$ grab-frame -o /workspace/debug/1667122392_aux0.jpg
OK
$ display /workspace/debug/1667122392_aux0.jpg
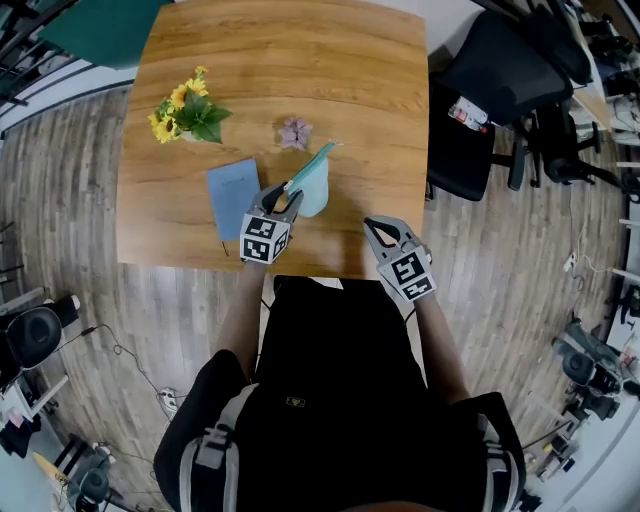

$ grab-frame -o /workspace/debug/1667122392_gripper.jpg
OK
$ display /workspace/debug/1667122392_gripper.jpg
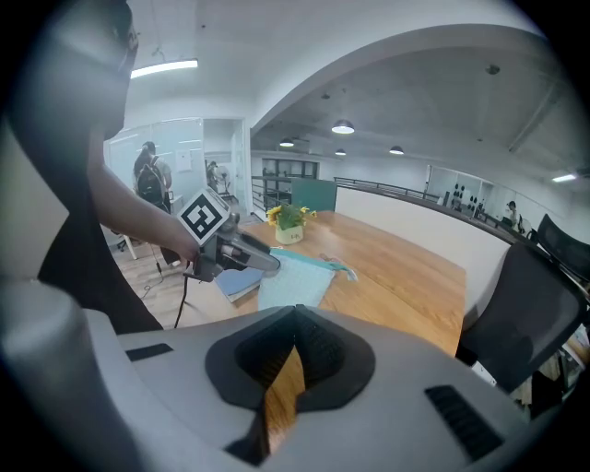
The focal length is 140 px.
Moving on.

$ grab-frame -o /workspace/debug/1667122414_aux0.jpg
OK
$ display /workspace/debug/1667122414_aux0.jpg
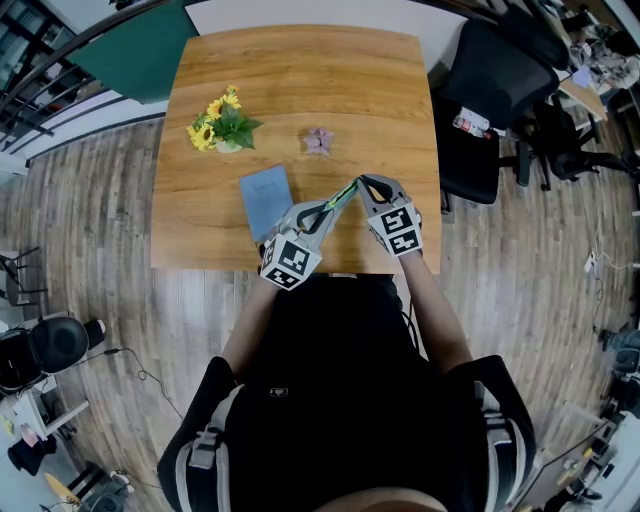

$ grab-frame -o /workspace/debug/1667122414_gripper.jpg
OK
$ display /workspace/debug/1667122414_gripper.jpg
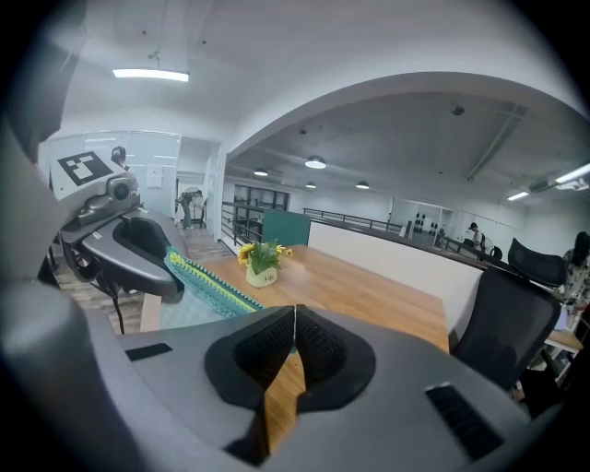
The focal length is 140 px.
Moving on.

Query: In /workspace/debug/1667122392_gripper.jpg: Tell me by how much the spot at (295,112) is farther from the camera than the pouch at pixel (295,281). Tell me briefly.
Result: Estimated 2.72 m.
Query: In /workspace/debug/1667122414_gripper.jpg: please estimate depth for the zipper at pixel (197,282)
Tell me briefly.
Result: 0.09 m from the camera.
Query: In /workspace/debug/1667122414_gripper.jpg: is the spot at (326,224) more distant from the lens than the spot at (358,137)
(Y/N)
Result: N
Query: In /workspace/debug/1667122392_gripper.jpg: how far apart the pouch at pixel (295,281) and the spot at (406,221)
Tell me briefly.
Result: Roughly 0.74 m in a straight line.
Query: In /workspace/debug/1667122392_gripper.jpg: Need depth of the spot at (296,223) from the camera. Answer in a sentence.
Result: The depth is 0.55 m.
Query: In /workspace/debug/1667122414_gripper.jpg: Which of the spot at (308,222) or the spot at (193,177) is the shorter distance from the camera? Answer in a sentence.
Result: The spot at (308,222) is closest.
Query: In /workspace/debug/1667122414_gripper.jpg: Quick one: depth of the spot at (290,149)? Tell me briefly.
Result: 3.81 m from the camera.
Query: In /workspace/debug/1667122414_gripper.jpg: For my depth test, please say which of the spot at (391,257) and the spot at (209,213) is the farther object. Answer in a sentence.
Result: The farther one is the spot at (209,213).
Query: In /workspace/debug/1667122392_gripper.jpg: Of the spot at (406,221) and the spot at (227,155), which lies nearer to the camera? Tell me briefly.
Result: the spot at (406,221)
